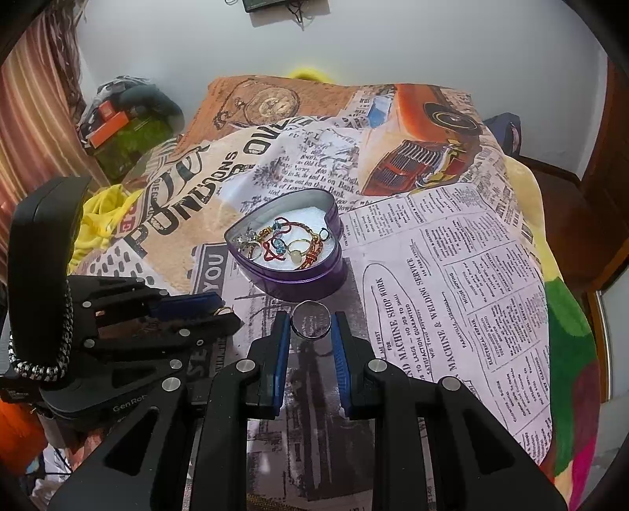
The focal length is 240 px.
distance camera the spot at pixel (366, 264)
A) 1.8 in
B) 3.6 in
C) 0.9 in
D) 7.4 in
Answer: D
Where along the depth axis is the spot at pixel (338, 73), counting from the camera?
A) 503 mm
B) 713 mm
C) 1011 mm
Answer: C
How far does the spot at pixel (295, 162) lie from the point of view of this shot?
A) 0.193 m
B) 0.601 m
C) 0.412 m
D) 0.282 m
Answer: D
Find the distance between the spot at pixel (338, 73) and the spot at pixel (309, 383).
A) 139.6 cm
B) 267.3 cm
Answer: A
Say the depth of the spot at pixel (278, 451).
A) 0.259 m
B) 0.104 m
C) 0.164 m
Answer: B
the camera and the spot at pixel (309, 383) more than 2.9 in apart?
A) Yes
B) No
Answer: A
